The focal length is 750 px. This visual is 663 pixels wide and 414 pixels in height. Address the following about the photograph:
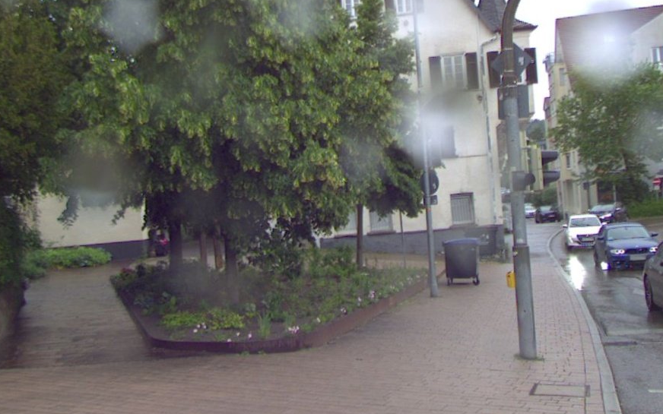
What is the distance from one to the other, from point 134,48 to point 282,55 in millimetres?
3736

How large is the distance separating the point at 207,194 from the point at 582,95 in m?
62.9

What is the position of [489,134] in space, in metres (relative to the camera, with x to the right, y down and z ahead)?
(6.46, -2.87, 31.66)

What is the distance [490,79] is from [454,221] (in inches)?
231

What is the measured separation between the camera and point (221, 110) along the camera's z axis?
439 inches

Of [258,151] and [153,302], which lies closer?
[258,151]

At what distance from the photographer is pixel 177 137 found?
37.8 ft

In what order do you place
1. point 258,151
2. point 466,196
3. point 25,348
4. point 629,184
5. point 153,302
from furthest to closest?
point 629,184 > point 466,196 > point 153,302 > point 258,151 > point 25,348

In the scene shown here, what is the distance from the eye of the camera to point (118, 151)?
10960mm

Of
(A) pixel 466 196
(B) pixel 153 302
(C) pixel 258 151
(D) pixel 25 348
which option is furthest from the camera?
(A) pixel 466 196

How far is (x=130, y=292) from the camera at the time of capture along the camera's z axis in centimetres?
1581

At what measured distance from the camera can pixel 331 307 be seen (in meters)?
13.5

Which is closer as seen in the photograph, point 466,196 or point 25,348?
point 25,348

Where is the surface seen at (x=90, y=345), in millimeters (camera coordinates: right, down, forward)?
(-3604, 1982, 11068)

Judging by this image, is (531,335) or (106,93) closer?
(106,93)

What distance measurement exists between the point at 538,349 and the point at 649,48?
6296cm

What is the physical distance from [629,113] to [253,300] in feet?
182

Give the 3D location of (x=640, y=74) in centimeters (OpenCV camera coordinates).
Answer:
(2433, -1015, 6127)

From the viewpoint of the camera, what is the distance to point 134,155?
37.4 ft

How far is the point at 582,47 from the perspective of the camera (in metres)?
72.9

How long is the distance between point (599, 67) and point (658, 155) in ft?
27.9

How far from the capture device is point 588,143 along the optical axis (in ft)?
202

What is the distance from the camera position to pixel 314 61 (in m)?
13.9
